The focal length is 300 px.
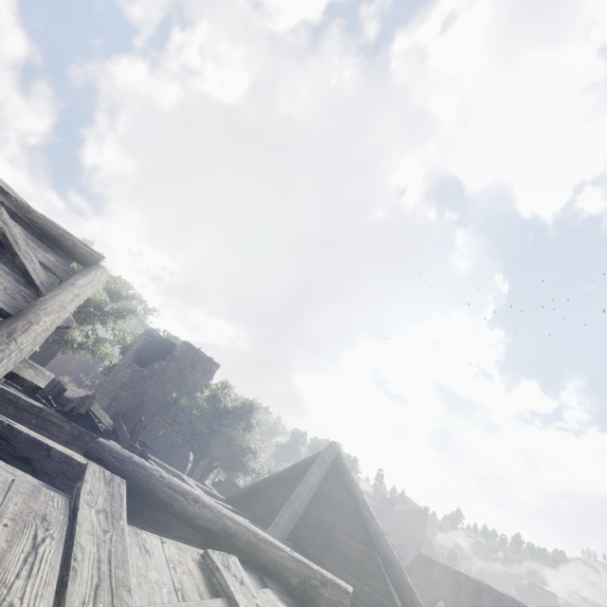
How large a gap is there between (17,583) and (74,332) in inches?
619

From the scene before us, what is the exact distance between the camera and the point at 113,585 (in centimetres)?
210

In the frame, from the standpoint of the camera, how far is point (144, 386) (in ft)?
78.1

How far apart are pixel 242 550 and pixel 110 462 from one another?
107 inches

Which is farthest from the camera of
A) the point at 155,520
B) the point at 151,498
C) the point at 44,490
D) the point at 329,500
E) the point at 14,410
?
the point at 329,500

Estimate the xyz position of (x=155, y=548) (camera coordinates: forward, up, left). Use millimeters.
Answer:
(2955, -2387, 1445)

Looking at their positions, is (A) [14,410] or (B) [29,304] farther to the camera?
(A) [14,410]

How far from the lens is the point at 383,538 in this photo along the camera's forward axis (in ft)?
26.1

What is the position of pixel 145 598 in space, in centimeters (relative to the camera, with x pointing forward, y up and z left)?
(230, -224, 120)

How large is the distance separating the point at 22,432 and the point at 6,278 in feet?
7.24

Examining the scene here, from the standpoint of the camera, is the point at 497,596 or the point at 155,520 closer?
the point at 155,520

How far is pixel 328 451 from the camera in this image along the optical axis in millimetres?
10172

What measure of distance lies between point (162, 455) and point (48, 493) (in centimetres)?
2572

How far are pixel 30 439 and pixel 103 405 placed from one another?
71.0 feet

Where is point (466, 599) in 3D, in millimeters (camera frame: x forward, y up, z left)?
(29938, -29236, -16045)

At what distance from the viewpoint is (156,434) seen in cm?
2406

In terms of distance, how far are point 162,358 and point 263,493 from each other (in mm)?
22404

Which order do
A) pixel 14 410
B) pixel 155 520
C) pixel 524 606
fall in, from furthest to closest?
pixel 524 606 → pixel 14 410 → pixel 155 520

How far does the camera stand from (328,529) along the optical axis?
9.11m

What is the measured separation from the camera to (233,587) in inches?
116

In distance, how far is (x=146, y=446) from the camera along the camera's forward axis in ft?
58.4

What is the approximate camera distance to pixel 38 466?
4.37 m

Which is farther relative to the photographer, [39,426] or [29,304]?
[39,426]
